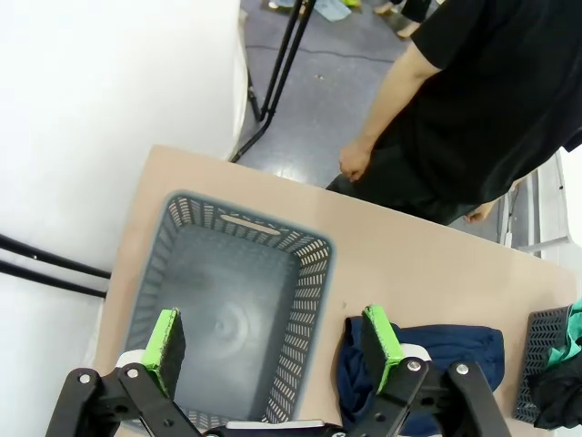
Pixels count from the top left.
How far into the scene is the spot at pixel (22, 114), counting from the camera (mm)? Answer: 295
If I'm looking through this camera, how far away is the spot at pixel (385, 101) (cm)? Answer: 60.8
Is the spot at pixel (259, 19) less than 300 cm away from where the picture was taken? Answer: Yep
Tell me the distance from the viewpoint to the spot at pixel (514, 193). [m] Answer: 1.950
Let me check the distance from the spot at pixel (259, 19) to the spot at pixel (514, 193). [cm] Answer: 206.5
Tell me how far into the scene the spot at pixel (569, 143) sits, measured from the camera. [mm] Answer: 478
